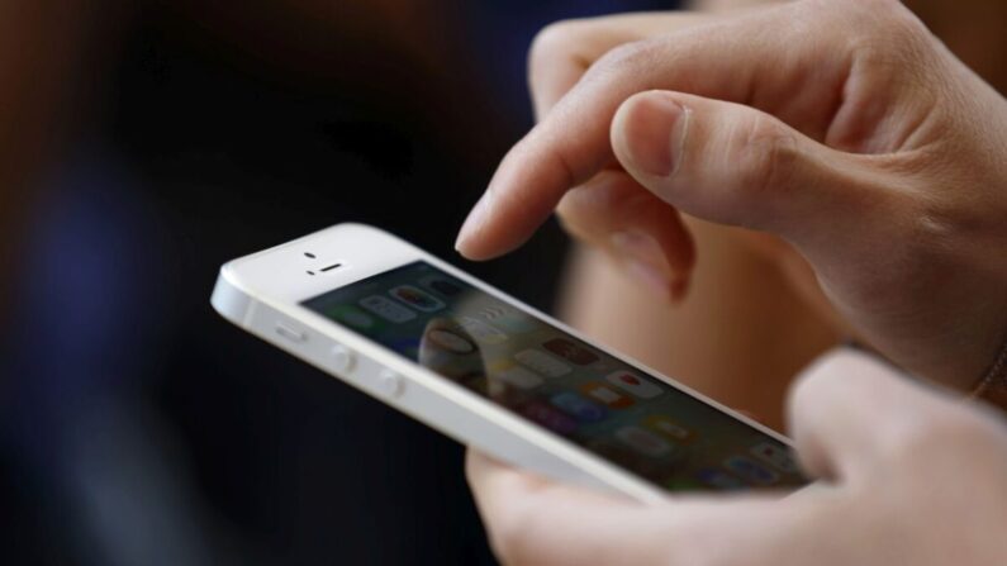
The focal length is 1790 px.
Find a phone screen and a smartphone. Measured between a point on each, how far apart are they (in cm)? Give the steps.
Phone screen: at (557, 383), depth: about 28.6 cm
Smartphone: at (495, 371), depth: about 28.3 cm
Difference across the image: about 1.0 cm
Depth difference = 28.6 - 28.3 = 0.3 cm
Total distance = sqrt(difference across the image^2 + depth difference^2) = sqrt(1.0^2 + 0.3^2) = 1.0 cm
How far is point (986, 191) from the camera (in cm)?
29.8
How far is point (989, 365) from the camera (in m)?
0.313
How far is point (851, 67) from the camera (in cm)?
30.9
